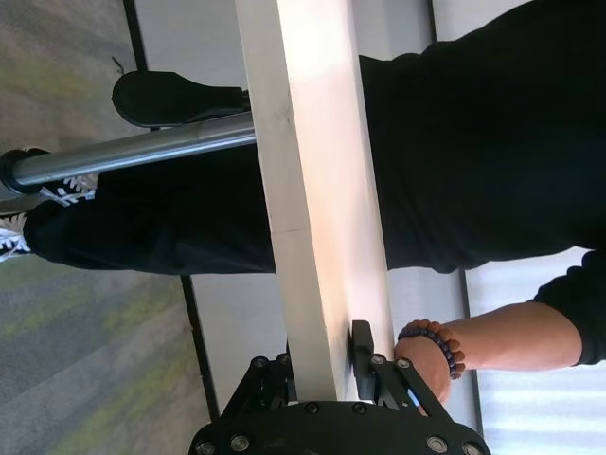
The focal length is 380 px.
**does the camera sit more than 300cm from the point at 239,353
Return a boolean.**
False

